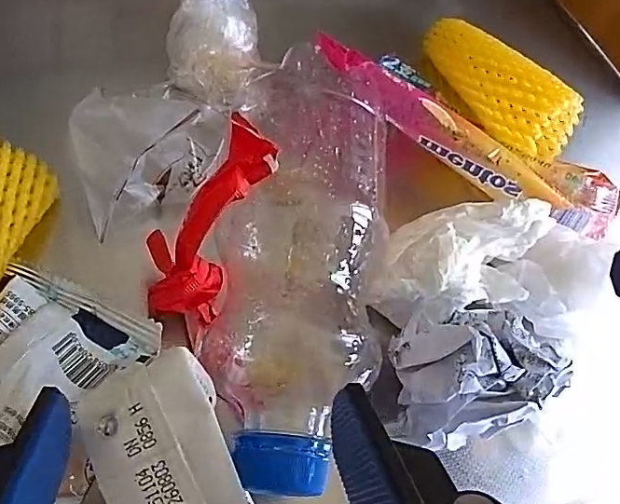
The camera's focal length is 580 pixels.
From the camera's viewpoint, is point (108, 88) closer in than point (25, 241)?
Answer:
No.
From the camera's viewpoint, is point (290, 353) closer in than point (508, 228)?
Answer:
Yes.
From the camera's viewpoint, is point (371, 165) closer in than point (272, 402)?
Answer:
No.
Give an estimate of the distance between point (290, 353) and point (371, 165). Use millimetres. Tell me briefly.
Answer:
Just about 70 millimetres.
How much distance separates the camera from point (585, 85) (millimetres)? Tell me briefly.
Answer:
Somewhere near 344 millimetres.
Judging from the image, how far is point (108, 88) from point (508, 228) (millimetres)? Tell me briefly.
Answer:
Approximately 184 millimetres.
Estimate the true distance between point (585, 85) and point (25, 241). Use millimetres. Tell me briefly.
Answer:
Approximately 347 millimetres.
